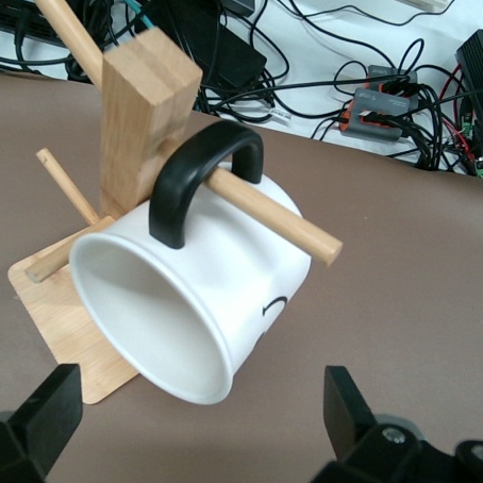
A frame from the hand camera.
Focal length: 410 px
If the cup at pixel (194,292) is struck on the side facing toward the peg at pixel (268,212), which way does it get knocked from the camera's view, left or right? left
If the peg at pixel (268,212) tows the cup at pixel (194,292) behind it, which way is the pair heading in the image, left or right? right
